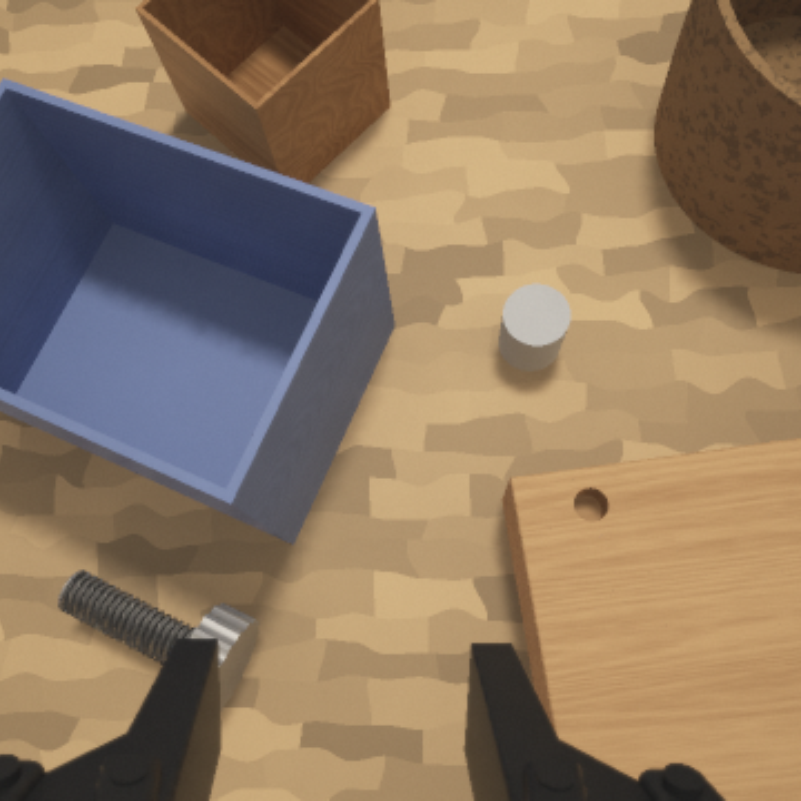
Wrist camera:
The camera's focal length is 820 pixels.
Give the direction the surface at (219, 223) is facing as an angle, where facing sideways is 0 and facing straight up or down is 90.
0 deg.
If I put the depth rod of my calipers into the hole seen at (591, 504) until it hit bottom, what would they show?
1 centimeter.
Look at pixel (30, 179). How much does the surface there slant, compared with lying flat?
90 deg.
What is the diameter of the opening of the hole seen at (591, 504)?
1 centimeter.
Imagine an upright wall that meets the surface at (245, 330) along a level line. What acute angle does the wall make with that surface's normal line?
0 deg.
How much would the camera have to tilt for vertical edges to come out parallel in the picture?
73 deg.
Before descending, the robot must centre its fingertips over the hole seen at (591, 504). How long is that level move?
8 centimeters.
